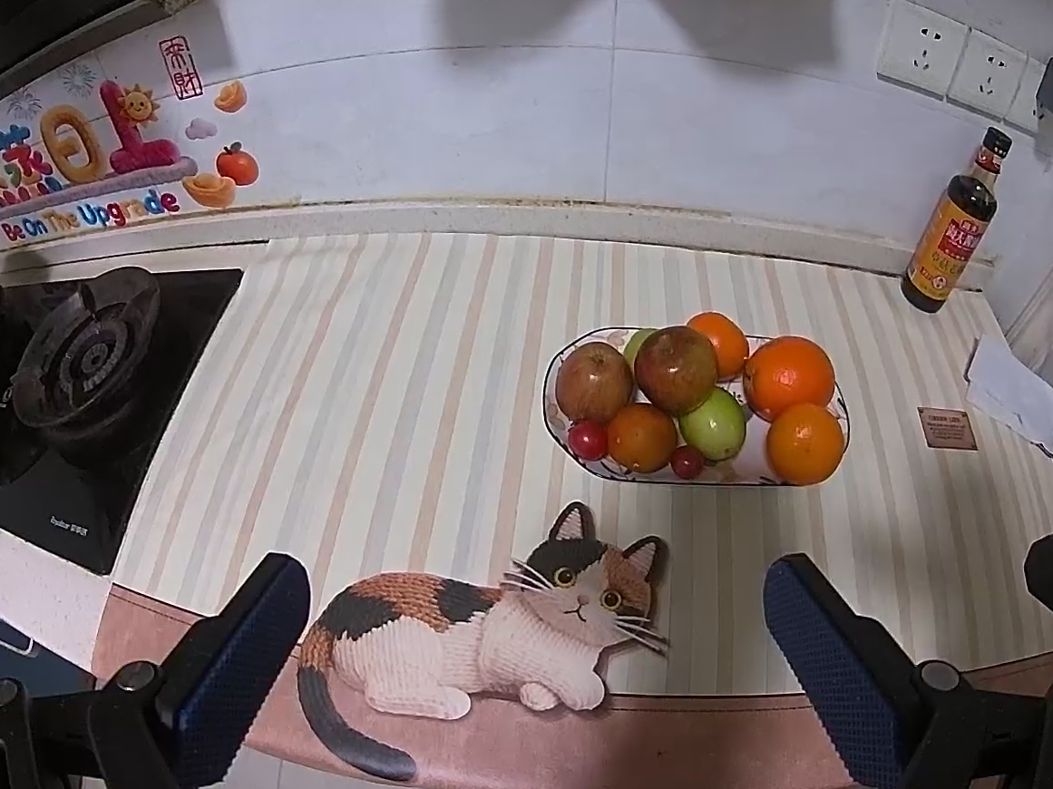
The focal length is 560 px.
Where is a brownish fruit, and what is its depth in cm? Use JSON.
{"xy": [592, 386], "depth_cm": 42.2}
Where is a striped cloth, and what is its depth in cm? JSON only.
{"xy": [355, 423], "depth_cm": 48.4}
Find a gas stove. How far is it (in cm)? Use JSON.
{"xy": [119, 349], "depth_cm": 51.5}
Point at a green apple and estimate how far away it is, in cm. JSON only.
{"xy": [713, 427], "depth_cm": 41.1}
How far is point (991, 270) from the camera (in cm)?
54.9
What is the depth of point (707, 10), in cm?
38.7
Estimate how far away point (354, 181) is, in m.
0.587
